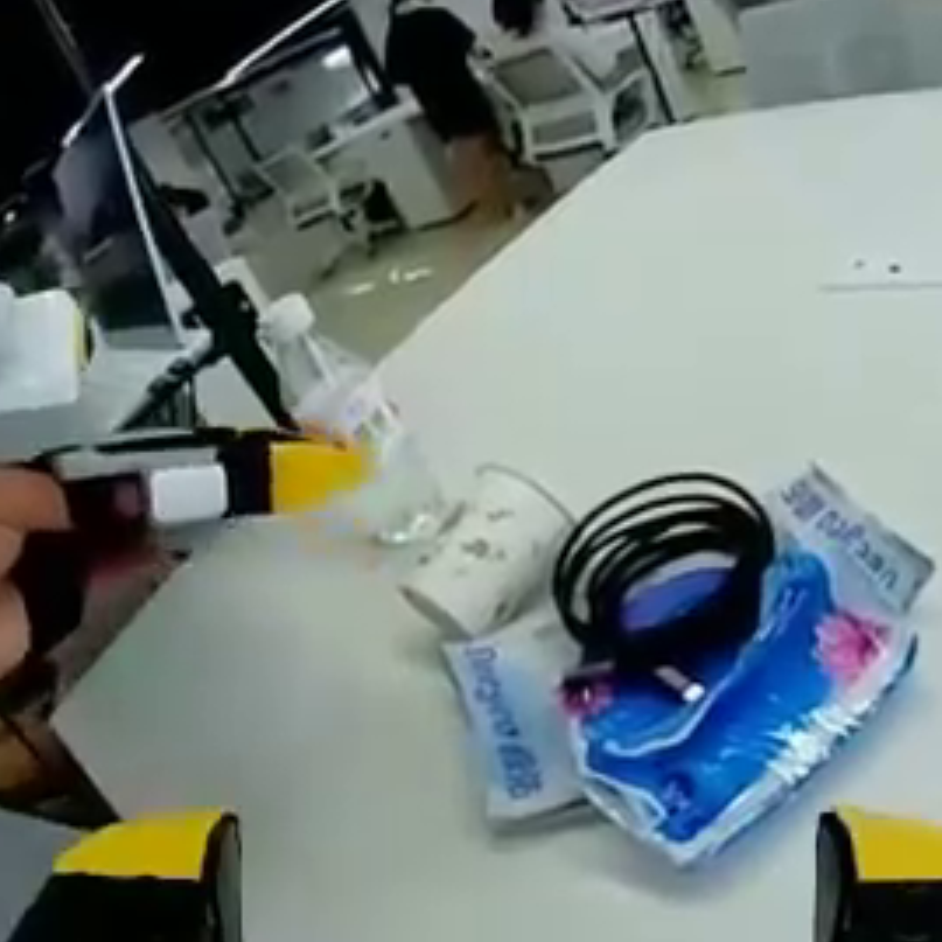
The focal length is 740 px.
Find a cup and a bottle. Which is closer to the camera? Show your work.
Cup: at (485, 565), depth ≈ 36.3 cm
Bottle: at (337, 397), depth ≈ 43.2 cm
Compare the depths: 36.3 < 43.2
Closer to the camera: cup
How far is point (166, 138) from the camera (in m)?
4.538
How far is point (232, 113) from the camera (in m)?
4.614
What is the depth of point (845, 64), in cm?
94.6
